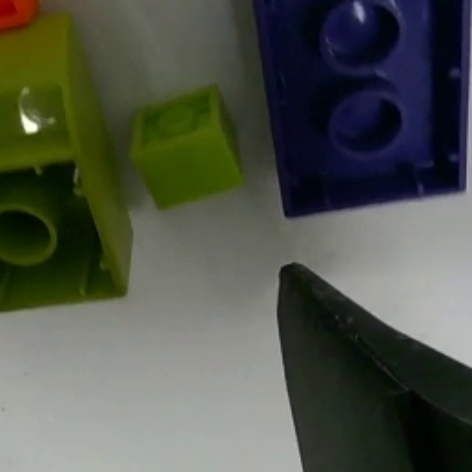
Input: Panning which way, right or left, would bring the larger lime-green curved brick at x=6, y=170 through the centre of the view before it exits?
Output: left
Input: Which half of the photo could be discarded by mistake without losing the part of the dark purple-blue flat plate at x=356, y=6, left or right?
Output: left
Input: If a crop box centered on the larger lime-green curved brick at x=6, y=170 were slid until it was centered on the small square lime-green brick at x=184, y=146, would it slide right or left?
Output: right
